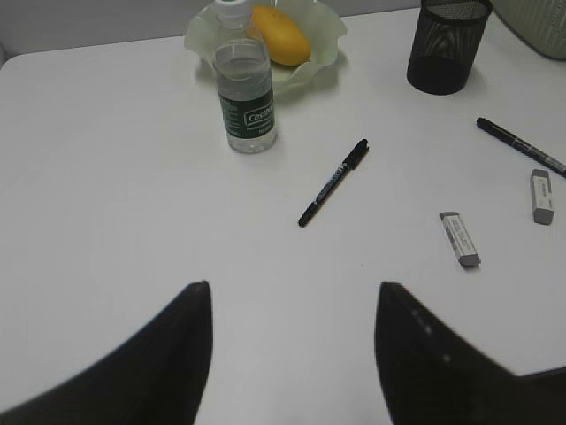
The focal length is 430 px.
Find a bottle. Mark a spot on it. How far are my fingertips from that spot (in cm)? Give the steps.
Where the fingertips would meet: at (293, 325), depth ≈ 12.0 cm
Bottle: at (242, 65), depth ≈ 42.8 cm
Ahead = object depth − fingertip depth = 42.8 − 12.0 = 30.8 cm
Right of the fingertips ≈ -4.3 cm
Down from the fingertips ≈ -16.3 cm
Total distance = √(ahead² + right² + down²) = √(30.8² + (-4.3)² + (-16.3)²) = 35.1 cm
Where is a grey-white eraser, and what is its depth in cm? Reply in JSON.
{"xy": [541, 192], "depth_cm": 44.7}
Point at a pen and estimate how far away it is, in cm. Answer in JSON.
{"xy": [360, 150], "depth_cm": 49.5}
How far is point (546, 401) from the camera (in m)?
0.067
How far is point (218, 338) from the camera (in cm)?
36.6
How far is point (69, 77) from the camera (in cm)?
62.2
